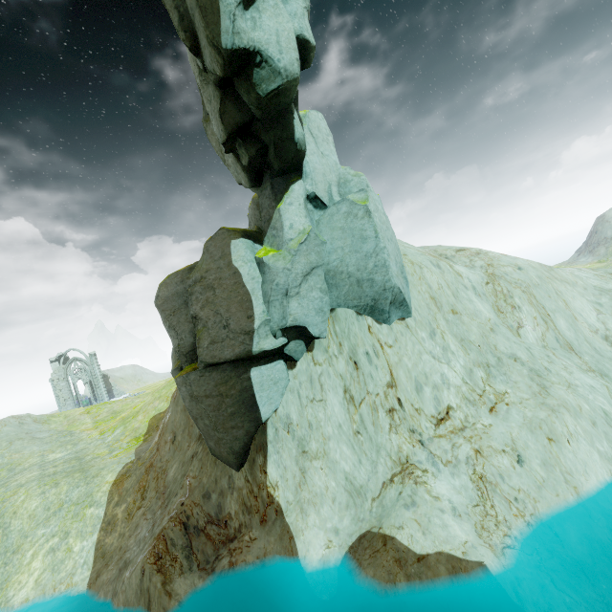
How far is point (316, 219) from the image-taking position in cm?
1495

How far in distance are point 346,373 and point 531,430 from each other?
7.50 metres

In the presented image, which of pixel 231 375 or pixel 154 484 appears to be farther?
pixel 154 484

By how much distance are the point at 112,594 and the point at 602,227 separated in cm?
6064

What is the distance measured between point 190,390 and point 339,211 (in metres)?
10.8

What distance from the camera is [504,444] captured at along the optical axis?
12.0 metres

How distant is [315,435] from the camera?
14156 mm

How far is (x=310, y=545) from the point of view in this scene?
477 inches

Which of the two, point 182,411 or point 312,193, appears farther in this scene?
point 182,411

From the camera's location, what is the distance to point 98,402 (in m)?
54.2

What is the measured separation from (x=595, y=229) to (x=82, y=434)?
66881 mm

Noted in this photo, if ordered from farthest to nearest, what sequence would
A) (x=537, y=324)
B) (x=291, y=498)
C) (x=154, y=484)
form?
(x=154, y=484) → (x=537, y=324) → (x=291, y=498)

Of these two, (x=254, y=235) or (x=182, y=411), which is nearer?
(x=254, y=235)

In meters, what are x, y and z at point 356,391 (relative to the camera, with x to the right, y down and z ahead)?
(2.30, 3.91, 13.99)

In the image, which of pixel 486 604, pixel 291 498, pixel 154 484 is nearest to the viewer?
pixel 486 604

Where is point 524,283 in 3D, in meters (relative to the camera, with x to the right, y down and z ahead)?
(11.48, -1.18, 16.08)

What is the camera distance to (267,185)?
580 inches

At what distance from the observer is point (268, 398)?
1496 cm

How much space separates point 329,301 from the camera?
588 inches

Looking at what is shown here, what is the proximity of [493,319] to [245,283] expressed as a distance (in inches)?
484

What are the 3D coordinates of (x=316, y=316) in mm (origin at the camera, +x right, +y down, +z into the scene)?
(478, 523, 14562)

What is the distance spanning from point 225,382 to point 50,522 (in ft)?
48.0

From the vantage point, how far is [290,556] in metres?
12.2
